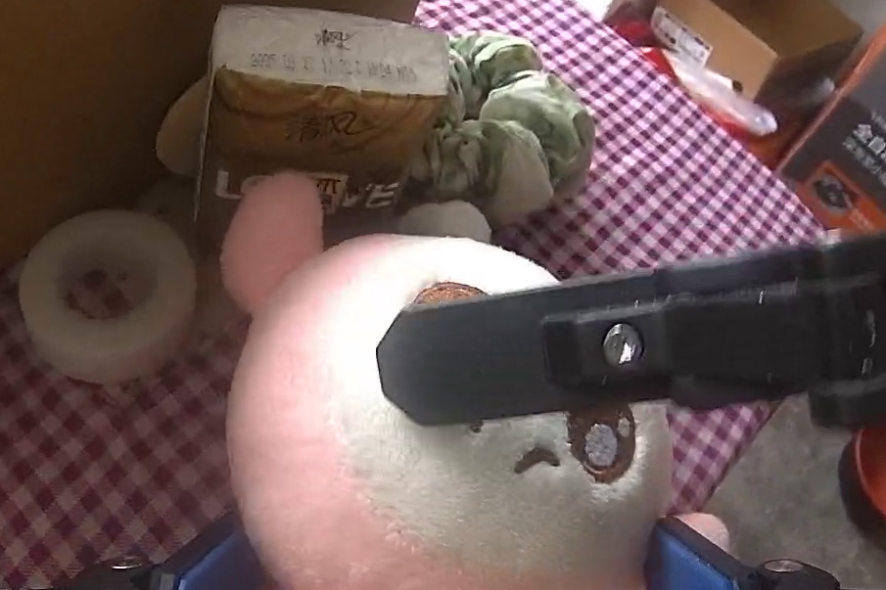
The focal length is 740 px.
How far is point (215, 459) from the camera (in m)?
0.17
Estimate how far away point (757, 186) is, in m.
0.29
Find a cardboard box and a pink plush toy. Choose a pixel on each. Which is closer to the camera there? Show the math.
Cardboard box: pixel (712, 16), depth ≈ 87.7 cm
Pink plush toy: pixel (484, 541), depth ≈ 10.6 cm
Comparison: 10.6 < 87.7
Answer: pink plush toy
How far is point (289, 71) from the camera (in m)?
0.14
